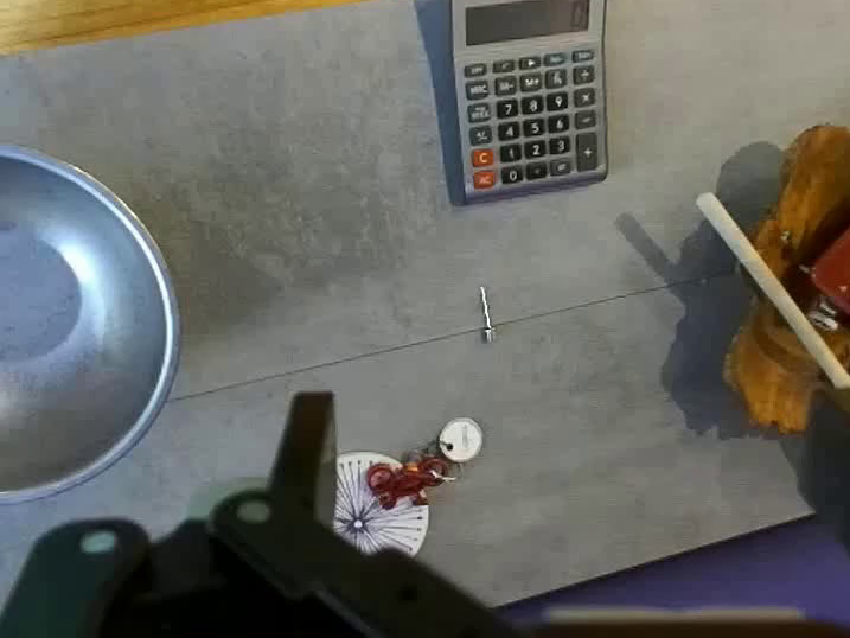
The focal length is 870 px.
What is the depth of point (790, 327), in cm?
59.8
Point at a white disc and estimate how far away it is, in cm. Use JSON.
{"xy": [379, 528], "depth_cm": 62.1}
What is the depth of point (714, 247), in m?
0.63
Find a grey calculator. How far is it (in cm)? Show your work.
Position in the image: (526, 0)
Opposite edges: (455, 79), (603, 72)
Apparent span = √((603 - 455)² + (79 - 72)²) = 148 px
Physical span ≈ 9.8 cm
Distance = focal length × physical span / apparent span = 870 × 9.8 / 148 = 57.6 cm
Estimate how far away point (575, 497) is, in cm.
66.1
